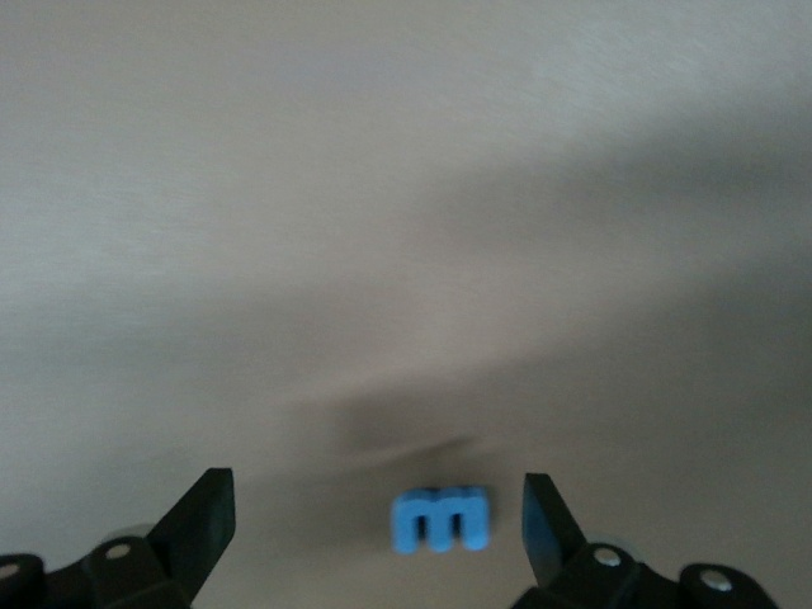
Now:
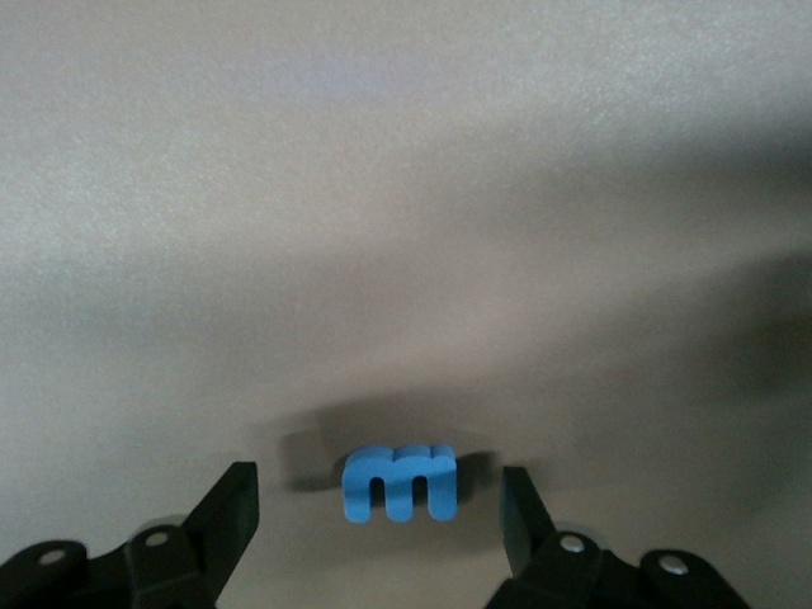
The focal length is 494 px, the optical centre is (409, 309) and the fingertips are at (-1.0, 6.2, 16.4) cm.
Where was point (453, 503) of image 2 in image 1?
[487, 533]
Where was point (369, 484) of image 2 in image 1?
[413, 521]
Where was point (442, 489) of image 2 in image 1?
[475, 521]
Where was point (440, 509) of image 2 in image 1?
[476, 539]
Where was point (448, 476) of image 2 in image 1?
[480, 511]
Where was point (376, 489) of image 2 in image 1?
[419, 525]
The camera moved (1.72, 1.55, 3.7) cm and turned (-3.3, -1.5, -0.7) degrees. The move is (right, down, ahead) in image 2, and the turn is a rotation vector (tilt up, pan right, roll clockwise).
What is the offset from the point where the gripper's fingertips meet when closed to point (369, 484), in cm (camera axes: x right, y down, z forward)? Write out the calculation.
Same point in image 1: (413, 521)
Lens distortion: small
With the camera's turn undone = (413, 521) rotated by (3.3, 1.5, 0.7) degrees = (423, 488)
Parallax in x = 423 - 369 = 54 px
Pixels from centre = 423 - 409 = 14 px
Depth = (focal length * move right - pixels from centre * move ahead) / parallax = (494 * 1.72 - 14 * 3.7) / 54 = (849.68 - 51.8) / 54 = 797.88 / 54 = 14.8 cm
Right of the camera = (x - centre x) * depth / focal length = (369 - 409) * 14.8 / 494 = -1.2 cm
Down from the camera = (y - centre y) * depth / focal length = (484 - 309) * 14.8 / 494 = 5.2 cm
Offset = (right, down, depth) - fingertips = (-1.2, 5.2, 14.8) - (-1.0, 6.2, 16.4) = (-0.2, -1.0, -1.6) cm
If I closed now, would that point be between the fingertips? maybe
